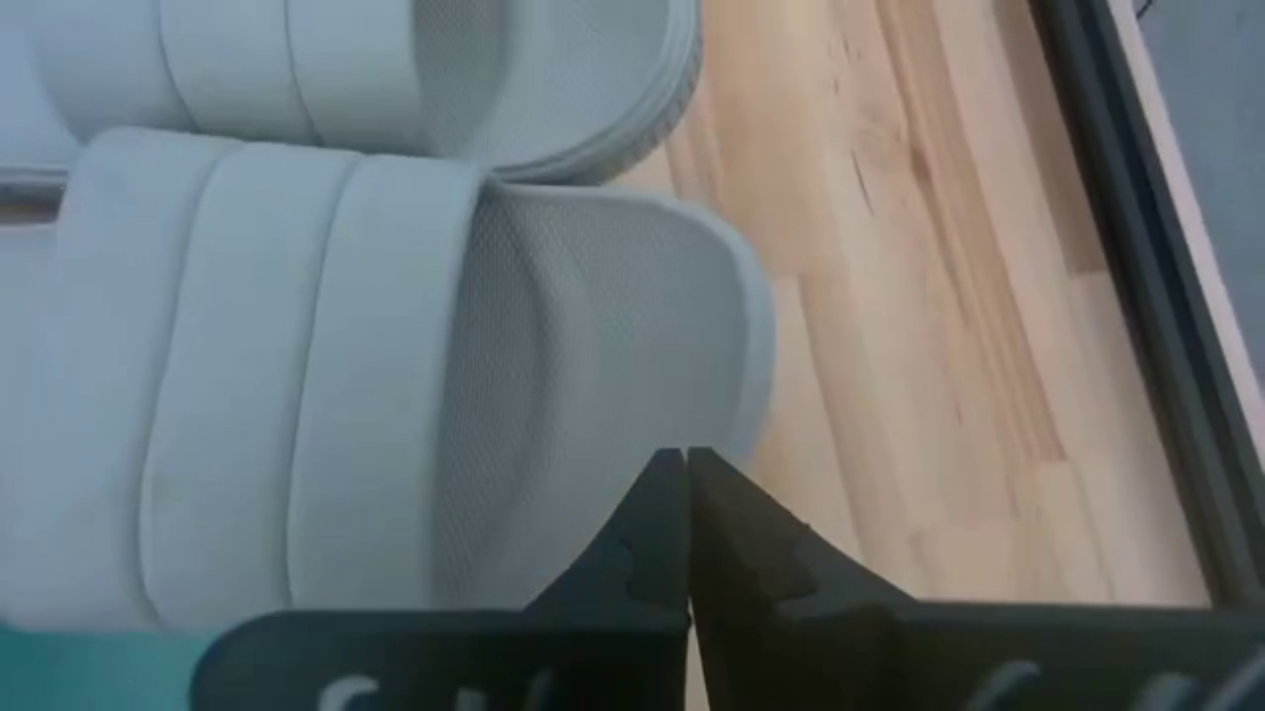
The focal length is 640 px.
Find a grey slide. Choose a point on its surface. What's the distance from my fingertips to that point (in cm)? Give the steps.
Where the fingertips would meet: pixel (685, 467), depth ≈ 10.9 cm
Grey slide: pixel (524, 87), depth ≈ 15.5 cm
Ahead = object depth − fingertip depth = 15.5 − 10.9 = 4.6 cm
Right of the fingertips ≈ -3.4 cm
Down from the fingertips ≈ -8.4 cm
Total distance = √(ahead² + right² + down²) = √(4.6² + (-3.4)² + (-8.4)²) = 10.2 cm
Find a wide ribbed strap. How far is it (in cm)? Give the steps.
Pixel: (139, 180)
Opposite edges: (67, 626), (148, 135)
Span in the image = √((148 − 67)² + (626 − 135)²) = 498 px
Real span ≈ 8.9 cm
Distance from the camera = focal length × real span / span in the image = 640 × 8.9 / 498 = 11.4 cm
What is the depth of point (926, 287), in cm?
29.3
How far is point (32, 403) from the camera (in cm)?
10.8
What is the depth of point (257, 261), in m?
0.11
